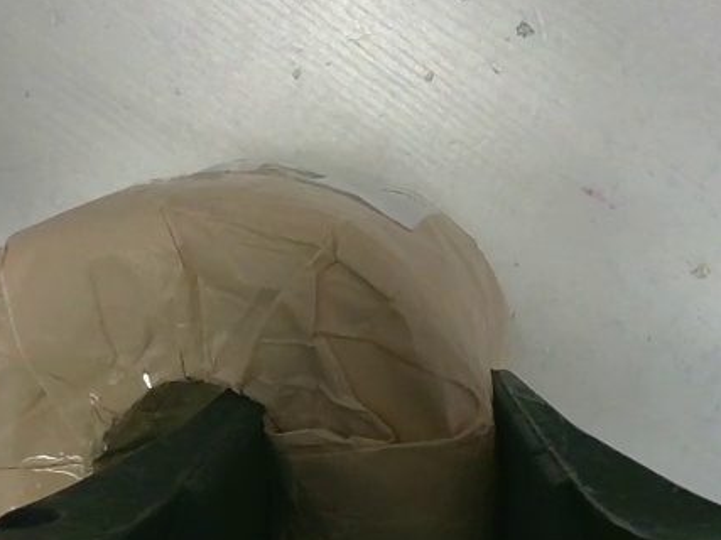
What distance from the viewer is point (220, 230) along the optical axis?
118 millimetres

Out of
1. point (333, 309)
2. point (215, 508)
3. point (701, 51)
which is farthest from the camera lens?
point (701, 51)

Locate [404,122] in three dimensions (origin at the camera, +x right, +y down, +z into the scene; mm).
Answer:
(14, -45, 224)

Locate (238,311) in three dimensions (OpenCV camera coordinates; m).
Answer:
(-0.019, 0.007, 0.117)

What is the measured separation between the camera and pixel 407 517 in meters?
0.12

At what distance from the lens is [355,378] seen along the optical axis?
116 millimetres

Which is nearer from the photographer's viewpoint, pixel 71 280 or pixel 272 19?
pixel 71 280

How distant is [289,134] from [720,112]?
13.2 centimetres

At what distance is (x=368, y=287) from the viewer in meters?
0.12

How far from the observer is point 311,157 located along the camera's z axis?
226 millimetres

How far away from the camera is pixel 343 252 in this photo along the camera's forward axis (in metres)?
0.12

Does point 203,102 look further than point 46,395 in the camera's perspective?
Yes

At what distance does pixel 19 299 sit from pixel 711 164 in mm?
197

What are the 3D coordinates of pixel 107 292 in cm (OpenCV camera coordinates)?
(-4.1, 0.4, 12.0)

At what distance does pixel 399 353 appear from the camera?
116mm

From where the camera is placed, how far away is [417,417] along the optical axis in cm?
11.6

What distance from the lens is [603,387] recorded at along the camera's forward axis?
0.770ft

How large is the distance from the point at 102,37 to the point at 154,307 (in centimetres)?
13.4

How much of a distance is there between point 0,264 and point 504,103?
0.493ft

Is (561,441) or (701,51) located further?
(701,51)

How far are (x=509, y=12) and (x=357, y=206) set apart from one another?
118mm

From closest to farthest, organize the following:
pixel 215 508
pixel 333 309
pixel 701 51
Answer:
pixel 215 508 < pixel 333 309 < pixel 701 51

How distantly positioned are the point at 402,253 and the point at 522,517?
4.5 cm
